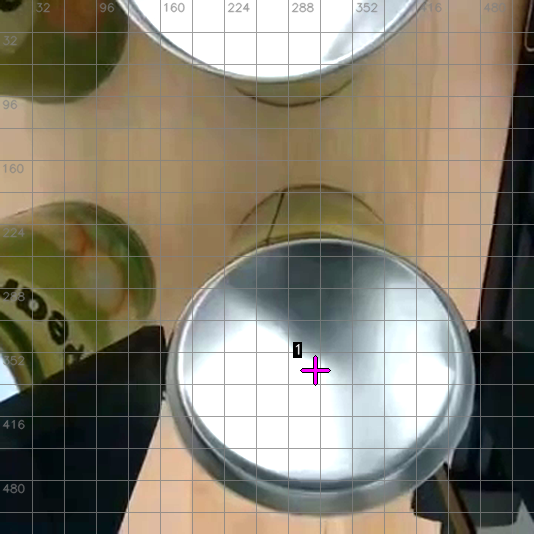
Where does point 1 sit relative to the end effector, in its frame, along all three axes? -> 0.003 m to the left, 0.001 m down and 0.004 m back in the gripper frame.
